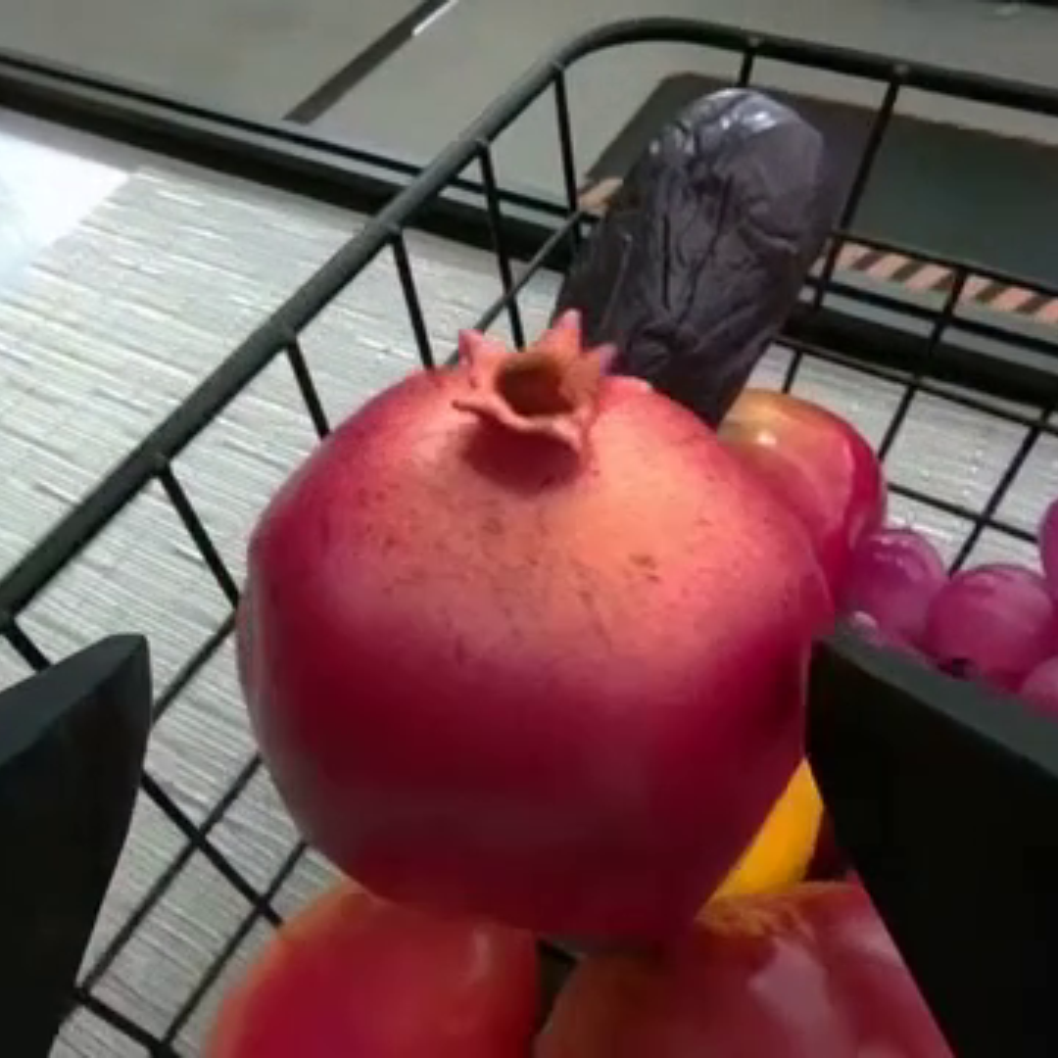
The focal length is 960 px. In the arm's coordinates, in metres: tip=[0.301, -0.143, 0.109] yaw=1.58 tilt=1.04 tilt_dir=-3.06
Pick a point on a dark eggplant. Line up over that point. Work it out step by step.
Dark eggplant: pixel (706, 239)
Where the gripper would land: (496, 687)
Offset right in the image ≈ 0.043 m
Offset up in the image ≈ 0.092 m
Image right, in the arm's axes = (cos(yaw), sin(yaw)) = (cos(1.58), sin(1.58)) = (-0.009, 1.000)
Image up, in the arm's axes = (-sin(yaw), cos(yaw)) = (-1.000, -0.009)
Move = offset right × image right + offset up × image up = 0.043 × (-0.009, 1.000) + 0.092 × (-1.000, -0.009) = (-0.092, 0.042) m
Target = tip + move = (0.301, -0.143) + (-0.092, 0.042) = (0.209, -0.101) m
Distance to move = √((-0.092)² + 0.042²) = 0.101 m
Lined up to begin with (within 0.02 m)? 0.101 ≥ 0.02, so no
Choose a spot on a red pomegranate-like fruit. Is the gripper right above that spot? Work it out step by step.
Red pomegranate-like fruit: pixel (545, 677)
Where the gripper would land: (496, 687)
Offset right in the image ≈ 0.006 m
Offset up in the image ≈ -0.004 m
Image right, in the arm's axes = (cos(yaw), sin(yaw)) = (cos(1.58), sin(1.58)) = (-0.009, 1.000)
Image up, in the arm's axes = (-sin(yaw), cos(yaw)) = (-1.000, -0.009)
Move = offset right × image right + offset up × image up = 0.006 × (-0.009, 1.000) + (-0.004) × (-1.000, -0.009) = (0.004, 0.006) m
Target = tip + move = (0.301, -0.143) + (0.004, 0.006) = (0.305, -0.137) m
Distance to move = √(0.004² + 0.006²) = 0.007 m
Lined up (within 0.02 m)? 0.007 < 0.02, so yes
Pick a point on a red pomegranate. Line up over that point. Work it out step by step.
Red pomegranate: pixel (351, 733)
Where the gripper would land: (496, 687)
Offset right in the image ≈ -0.016 m
Offset up in the image ≈ -0.005 m
Image right, in the arm's axes = (cos(yaw), sin(yaw)) = (cos(1.58), sin(1.58)) = (-0.009, 1.000)
Image up, in the arm's axes = (-sin(yaw), cos(yaw)) = (-1.000, -0.009)
Move = offset right × image right + offset up × image up = -0.016 × (-0.009, 1.000) + (-0.005) × (-1.000, -0.009) = (0.005, -0.016) m
Target = tip + move = (0.301, -0.143) + (0.005, -0.016) = (0.306, -0.159) m
Distance to move = √(0.005² + (-0.016)²) = 0.017 m
Lined up to begin with (within 0.02 m)? 0.017 < 0.02, so yes
